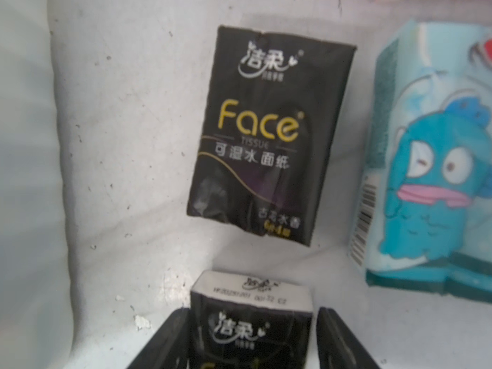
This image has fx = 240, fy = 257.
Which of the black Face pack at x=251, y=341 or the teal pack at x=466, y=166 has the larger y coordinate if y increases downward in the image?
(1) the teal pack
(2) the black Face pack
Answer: 2
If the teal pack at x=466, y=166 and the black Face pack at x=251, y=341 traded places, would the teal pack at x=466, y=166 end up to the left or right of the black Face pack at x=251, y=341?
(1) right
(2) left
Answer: 2
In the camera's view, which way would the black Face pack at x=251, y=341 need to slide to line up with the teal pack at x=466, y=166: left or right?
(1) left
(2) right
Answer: 2
